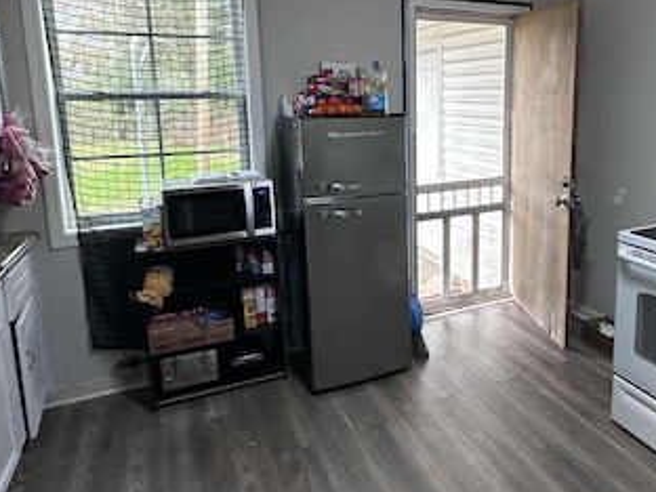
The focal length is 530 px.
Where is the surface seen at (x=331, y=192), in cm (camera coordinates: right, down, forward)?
(5, -28, 271)

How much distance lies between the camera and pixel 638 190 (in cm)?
275

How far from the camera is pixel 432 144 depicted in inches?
141

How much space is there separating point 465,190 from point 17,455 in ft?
8.80

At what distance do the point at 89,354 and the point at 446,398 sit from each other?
182 cm

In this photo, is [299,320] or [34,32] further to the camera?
[299,320]

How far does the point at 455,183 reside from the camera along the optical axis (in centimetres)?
357

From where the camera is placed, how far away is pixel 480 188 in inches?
143

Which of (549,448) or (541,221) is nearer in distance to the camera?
(549,448)

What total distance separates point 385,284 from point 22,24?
2.07 metres

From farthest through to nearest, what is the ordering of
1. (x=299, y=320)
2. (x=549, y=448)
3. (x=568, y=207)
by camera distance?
(x=299, y=320) > (x=568, y=207) > (x=549, y=448)

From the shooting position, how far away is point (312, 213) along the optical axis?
8.90 ft

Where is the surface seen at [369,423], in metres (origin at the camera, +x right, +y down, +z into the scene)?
(0.23, 0.81, 2.64)

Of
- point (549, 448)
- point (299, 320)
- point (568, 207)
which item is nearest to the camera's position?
point (549, 448)

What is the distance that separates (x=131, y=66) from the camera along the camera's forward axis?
9.25ft

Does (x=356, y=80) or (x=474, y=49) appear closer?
(x=356, y=80)

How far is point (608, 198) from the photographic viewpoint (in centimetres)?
299

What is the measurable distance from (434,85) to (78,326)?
249 cm

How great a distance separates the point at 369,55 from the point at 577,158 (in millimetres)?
1444

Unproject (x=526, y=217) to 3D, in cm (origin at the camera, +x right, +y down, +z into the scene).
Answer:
(133, -19, 332)

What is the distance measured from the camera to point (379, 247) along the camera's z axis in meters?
2.83

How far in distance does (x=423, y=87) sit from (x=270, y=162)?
1.17 metres

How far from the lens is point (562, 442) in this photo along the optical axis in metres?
2.30
